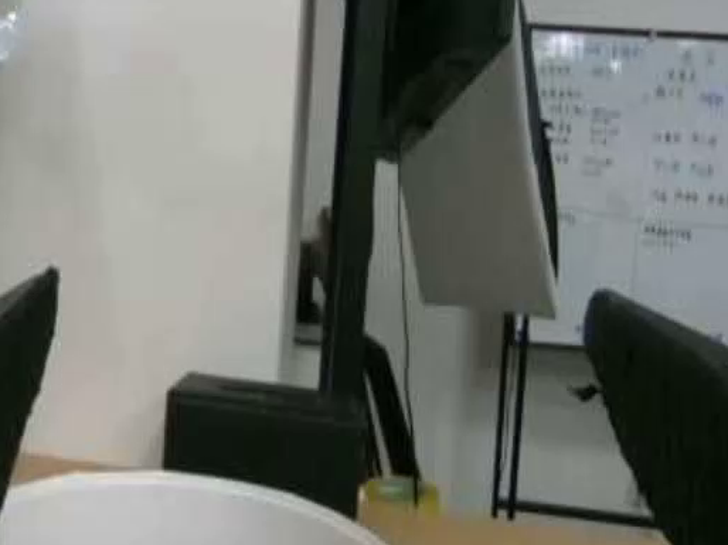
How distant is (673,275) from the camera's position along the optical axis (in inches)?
118.72

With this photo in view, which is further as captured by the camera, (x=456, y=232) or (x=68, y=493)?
(x=456, y=232)

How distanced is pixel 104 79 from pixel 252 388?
33.1cm

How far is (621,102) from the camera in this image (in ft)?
9.646

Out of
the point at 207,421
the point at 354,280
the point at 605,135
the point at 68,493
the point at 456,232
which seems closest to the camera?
the point at 68,493

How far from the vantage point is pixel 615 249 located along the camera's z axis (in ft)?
9.799

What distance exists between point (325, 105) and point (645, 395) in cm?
296.7

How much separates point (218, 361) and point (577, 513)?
255.4 cm

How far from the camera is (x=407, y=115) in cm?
110.0

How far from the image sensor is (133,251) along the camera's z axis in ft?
2.617

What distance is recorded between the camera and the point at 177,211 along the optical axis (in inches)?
31.55

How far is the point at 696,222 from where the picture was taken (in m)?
3.021

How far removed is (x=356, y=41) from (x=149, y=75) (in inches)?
11.23

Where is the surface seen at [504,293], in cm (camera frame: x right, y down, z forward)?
(37.5, 4.5, 195.3)

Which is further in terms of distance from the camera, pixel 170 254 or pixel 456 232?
pixel 456 232

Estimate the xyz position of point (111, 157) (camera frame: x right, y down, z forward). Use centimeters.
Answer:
(-30.2, -10.4, 79.6)

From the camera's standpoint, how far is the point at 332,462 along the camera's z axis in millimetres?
683

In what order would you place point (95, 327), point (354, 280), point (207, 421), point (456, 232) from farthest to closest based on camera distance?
point (456, 232) → point (354, 280) → point (95, 327) → point (207, 421)

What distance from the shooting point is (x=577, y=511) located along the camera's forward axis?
3026 millimetres

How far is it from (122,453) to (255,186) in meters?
0.290

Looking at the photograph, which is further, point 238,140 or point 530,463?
point 530,463

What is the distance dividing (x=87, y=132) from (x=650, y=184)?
264.4 cm

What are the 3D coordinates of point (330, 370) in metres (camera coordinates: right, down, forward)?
(-0.048, 0.101, 0.948)
